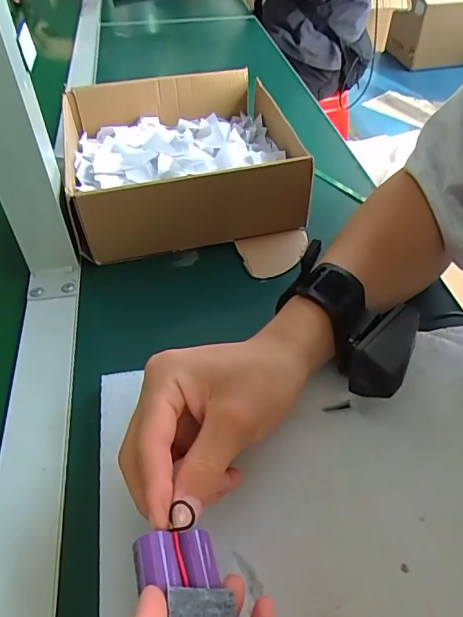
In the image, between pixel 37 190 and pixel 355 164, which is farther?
pixel 355 164

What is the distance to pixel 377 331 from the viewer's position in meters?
0.293

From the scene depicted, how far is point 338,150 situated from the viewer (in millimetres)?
541

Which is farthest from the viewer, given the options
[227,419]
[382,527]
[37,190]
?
[37,190]

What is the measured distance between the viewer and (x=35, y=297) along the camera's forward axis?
38.0 centimetres

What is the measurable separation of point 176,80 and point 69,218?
9.15 inches

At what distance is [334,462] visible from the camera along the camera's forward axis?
0.275 meters

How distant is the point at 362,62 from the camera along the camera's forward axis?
1.324m

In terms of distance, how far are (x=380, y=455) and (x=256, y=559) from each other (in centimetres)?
9.3

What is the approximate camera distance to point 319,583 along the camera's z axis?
234mm

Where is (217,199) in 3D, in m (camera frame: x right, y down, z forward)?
(-0.011, -0.089, 0.385)

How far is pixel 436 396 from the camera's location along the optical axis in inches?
12.01

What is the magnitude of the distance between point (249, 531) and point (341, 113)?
53.23 inches

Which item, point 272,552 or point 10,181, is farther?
point 10,181

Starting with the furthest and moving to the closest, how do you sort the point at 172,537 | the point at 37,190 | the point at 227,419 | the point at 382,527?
the point at 37,190 → the point at 382,527 → the point at 227,419 → the point at 172,537

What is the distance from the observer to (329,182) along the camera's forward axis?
491mm

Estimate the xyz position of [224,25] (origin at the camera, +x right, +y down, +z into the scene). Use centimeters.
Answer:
(-1.3, -56.2, 93.5)

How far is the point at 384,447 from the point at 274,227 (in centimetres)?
21.9

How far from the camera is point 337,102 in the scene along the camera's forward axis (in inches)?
53.88

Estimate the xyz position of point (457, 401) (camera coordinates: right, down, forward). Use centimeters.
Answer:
(14.5, 6.0, 30.3)

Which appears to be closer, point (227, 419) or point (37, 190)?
point (227, 419)

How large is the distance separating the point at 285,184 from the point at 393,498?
9.87 inches

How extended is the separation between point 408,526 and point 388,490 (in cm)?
2.0
